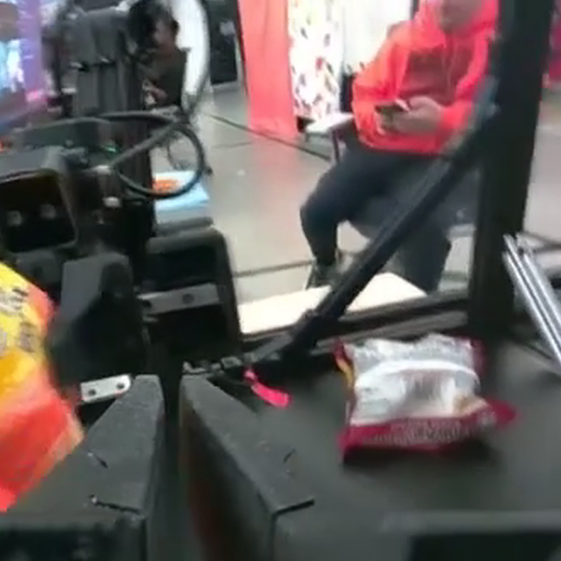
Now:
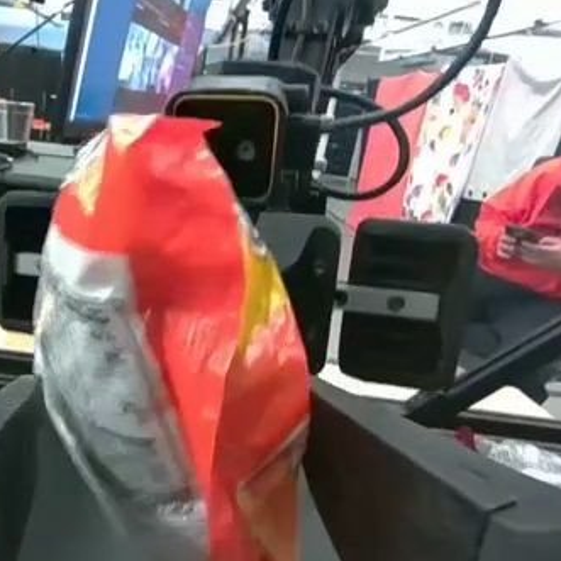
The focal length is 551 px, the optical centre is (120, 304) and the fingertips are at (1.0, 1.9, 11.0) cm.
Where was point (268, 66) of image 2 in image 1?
[59, 127]
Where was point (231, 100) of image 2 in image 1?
[23, 179]
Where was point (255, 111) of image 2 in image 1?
[43, 182]
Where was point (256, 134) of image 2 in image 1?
[50, 199]
